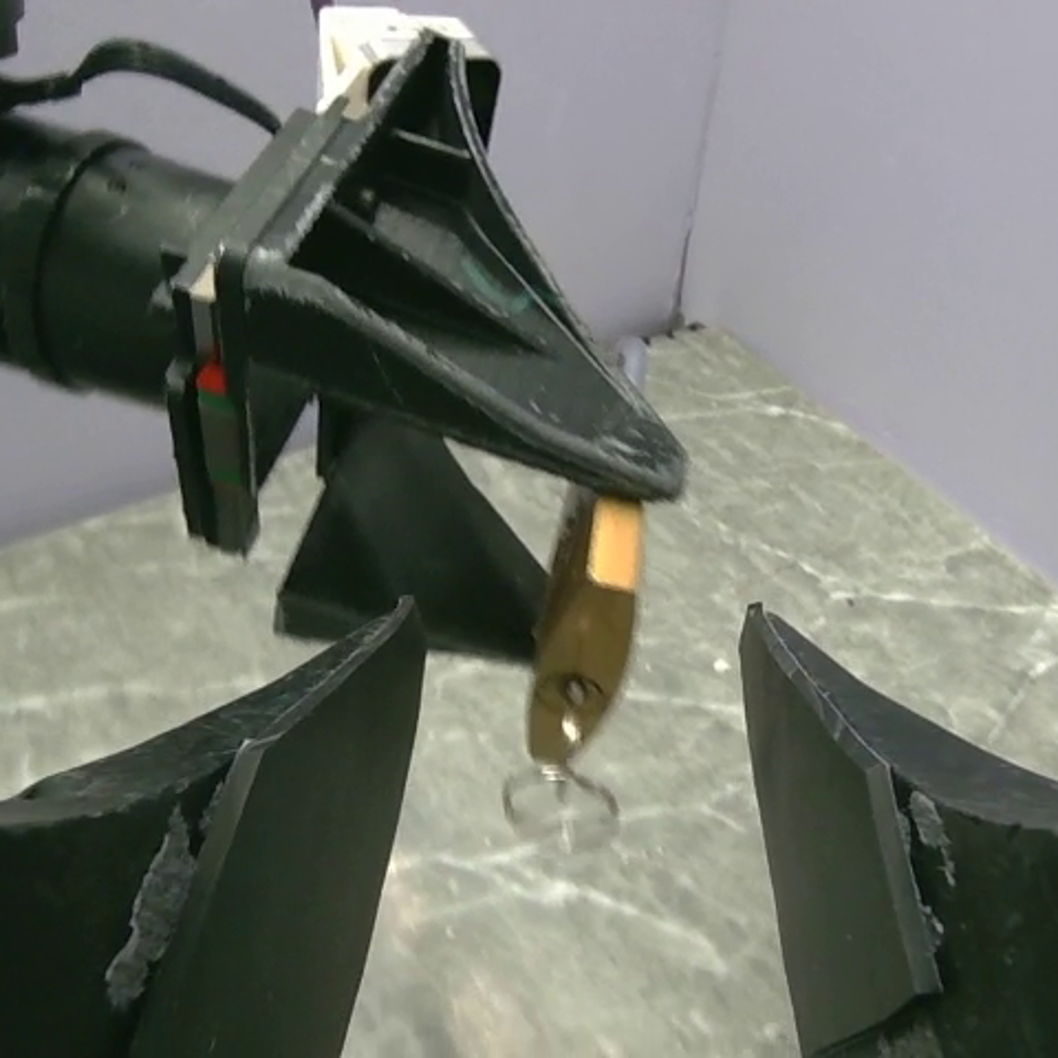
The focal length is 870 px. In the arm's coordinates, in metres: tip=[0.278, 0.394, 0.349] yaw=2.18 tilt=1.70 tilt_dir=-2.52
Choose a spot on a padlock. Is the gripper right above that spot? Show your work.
Padlock: pixel (589, 613)
Going straight down, the gripper lands at: (573, 677)
Gap right in the image ≈ 0.002 m
Gap up in the image ≈ 0.005 m
Image right, in the arm's axes = (cos(yaw), sin(yaw)) = (cos(2.18), sin(2.18)) = (-0.572, 0.820)
Image up, in the arm's axes = (-sin(yaw), cos(yaw)) = (-0.820, -0.572)
Move = gap right · image right + gap up · image up = 0.002 · (-0.572, 0.820) + 0.005 · (-0.820, -0.572) = (-0.005, -0.001) m
Goal = tip + move = (0.278, 0.394) + (-0.005, -0.001) = (0.273, 0.393) m
Distance to move = √((-0.005)² + (-0.001)²) = 0.005 m
Lined up (within 0.02 m)? 0.005 < 0.02, so yes
